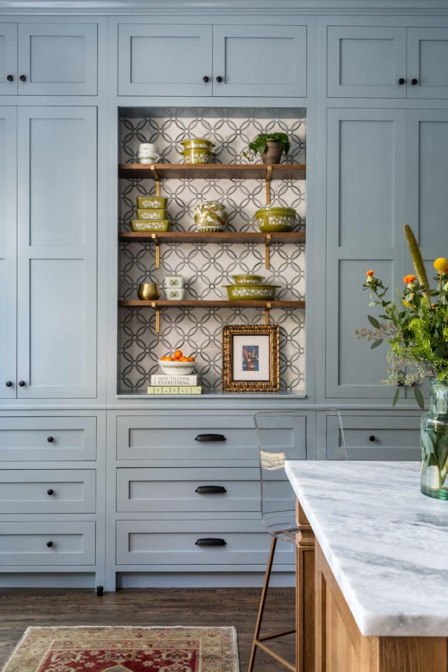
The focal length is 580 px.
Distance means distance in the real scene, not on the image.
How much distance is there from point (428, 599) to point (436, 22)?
3102mm

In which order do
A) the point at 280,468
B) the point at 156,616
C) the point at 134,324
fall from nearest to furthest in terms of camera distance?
the point at 280,468
the point at 156,616
the point at 134,324

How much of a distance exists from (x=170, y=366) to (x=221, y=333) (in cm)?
43

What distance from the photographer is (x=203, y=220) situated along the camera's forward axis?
3.14m

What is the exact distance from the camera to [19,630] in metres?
2.51

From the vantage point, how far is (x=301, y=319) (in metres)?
3.38

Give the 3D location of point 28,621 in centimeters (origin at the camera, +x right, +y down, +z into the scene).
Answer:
(-87, 128, 260)

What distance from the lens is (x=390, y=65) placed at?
9.86ft

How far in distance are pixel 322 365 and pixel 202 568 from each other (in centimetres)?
120

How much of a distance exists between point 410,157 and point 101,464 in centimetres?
224

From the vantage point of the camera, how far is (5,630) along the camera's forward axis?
2502 millimetres

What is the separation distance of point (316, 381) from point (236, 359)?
0.49m

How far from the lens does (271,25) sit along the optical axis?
300cm

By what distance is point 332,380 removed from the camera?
2988 mm

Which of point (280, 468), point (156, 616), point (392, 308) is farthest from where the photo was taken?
point (156, 616)

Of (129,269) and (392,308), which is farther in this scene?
(129,269)

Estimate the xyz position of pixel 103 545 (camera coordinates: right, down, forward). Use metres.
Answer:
(-0.61, 1.06, 2.94)

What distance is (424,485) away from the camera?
1298 millimetres

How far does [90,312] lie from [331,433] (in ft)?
4.83

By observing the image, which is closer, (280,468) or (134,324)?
(280,468)

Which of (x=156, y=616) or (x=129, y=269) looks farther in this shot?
(x=129, y=269)

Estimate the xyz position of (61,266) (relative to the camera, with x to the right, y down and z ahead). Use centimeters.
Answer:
(-84, -36, 300)

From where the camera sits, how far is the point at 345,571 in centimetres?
86
